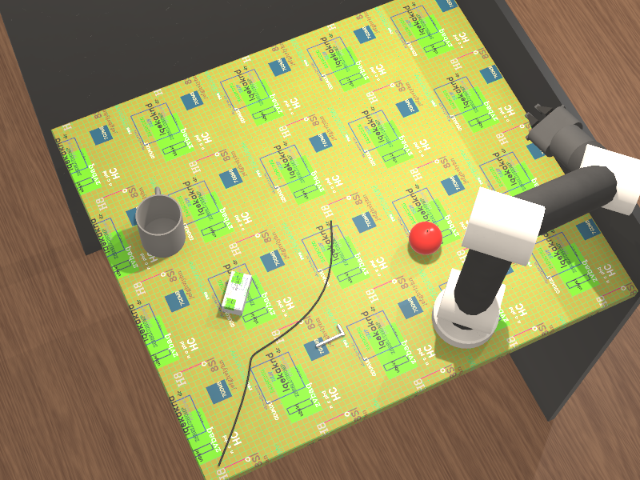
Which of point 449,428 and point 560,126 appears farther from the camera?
point 449,428

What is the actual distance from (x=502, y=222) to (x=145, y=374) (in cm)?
165.1

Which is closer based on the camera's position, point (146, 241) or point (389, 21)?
point (146, 241)

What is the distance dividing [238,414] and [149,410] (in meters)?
0.997

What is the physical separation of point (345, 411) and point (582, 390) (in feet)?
3.966

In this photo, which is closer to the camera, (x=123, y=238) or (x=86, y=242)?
(x=123, y=238)

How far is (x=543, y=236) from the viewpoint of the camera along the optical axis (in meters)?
2.477

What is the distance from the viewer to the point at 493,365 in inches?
130.65

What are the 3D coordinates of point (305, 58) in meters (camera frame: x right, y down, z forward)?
(-0.033, -0.403, 2.642)

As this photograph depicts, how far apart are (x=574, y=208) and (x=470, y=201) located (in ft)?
1.729

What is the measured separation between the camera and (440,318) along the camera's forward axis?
7.719 feet

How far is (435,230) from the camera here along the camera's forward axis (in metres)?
2.408

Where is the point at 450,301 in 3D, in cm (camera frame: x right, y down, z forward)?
(24.8, 11.7, 226.4)

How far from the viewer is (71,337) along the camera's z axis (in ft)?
10.861

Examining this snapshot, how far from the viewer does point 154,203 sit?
2.395 m

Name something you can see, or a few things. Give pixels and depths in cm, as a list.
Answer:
- mug (161, 225): 245.2 cm

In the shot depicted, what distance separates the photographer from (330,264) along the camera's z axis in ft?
7.967

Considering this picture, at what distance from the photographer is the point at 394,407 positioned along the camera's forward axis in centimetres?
325.7
